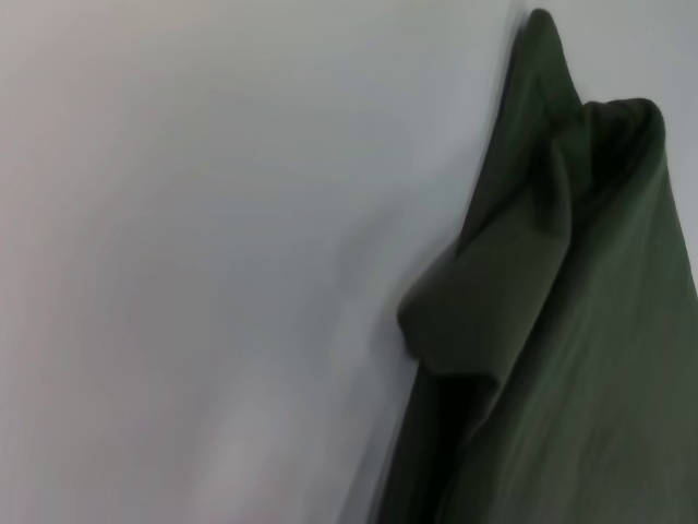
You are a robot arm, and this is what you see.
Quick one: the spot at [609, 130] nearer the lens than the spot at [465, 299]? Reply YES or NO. NO.
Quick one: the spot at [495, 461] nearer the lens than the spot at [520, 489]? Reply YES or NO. YES.
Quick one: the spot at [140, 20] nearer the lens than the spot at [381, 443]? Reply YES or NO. YES.
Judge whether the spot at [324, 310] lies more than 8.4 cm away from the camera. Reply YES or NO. YES.
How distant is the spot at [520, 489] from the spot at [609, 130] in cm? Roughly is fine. 14
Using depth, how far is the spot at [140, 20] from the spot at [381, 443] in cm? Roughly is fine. 13
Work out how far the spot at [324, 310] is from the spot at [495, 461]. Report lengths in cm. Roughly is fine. 7
